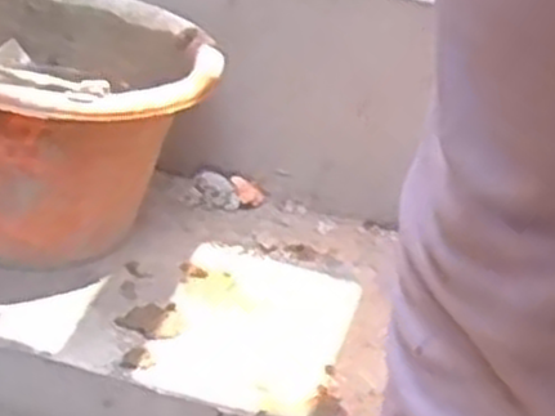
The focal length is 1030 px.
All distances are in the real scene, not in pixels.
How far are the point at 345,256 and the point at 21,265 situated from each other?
0.854 ft

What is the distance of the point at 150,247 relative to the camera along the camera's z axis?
0.798m

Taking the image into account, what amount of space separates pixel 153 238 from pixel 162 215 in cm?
3.8

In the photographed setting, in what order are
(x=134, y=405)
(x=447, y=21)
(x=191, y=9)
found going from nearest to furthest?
1. (x=447, y=21)
2. (x=134, y=405)
3. (x=191, y=9)

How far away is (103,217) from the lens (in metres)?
0.738

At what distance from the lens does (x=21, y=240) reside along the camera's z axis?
71.2 centimetres

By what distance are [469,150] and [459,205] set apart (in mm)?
20

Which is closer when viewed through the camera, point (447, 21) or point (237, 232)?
point (447, 21)

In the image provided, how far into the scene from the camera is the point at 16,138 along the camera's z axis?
2.146 feet

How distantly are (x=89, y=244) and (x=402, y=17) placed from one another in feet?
1.045

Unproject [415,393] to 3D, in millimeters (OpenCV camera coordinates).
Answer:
(47, 64, 368)

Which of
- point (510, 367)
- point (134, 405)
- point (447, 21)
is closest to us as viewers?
point (447, 21)

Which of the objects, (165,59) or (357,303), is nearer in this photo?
(357,303)

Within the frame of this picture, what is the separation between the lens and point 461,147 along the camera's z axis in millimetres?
307

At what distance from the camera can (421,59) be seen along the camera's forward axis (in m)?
0.865

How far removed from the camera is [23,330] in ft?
2.199

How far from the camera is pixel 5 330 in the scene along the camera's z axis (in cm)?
66.9

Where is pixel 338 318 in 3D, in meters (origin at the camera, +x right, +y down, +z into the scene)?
(0.043, 0.081, 0.763)

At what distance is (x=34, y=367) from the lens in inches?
25.84

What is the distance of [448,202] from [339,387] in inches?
15.06

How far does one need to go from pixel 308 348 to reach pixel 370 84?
25.3cm

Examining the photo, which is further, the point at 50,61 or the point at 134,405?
the point at 50,61

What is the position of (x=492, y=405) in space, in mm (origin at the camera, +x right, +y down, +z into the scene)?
(70, 64, 348)
